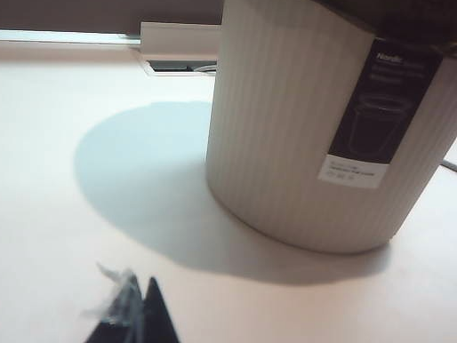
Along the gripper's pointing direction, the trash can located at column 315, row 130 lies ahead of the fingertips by 17 centimeters.
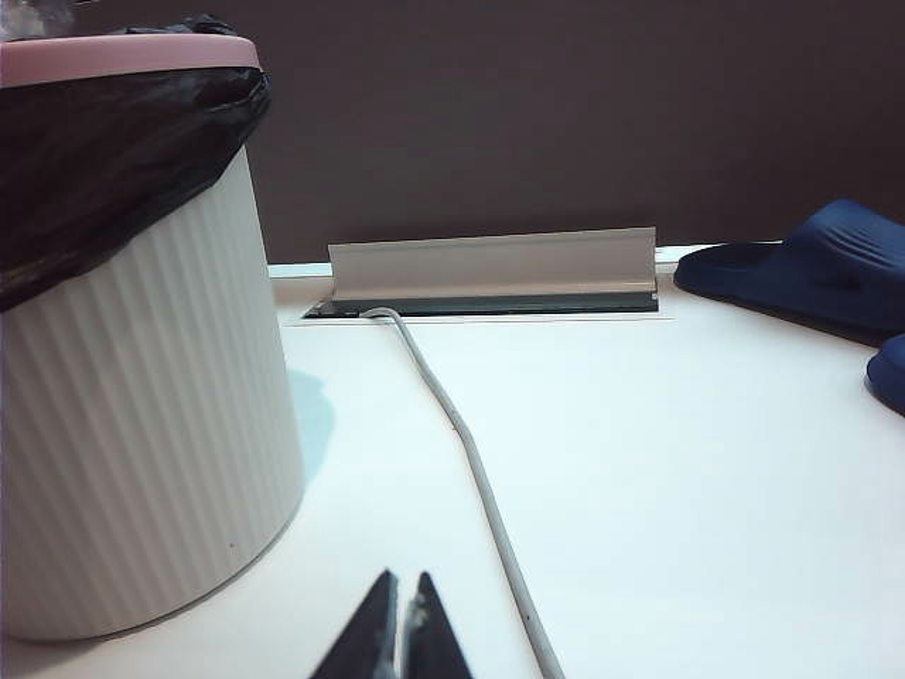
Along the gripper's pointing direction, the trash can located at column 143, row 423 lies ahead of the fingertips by 16 centimeters.
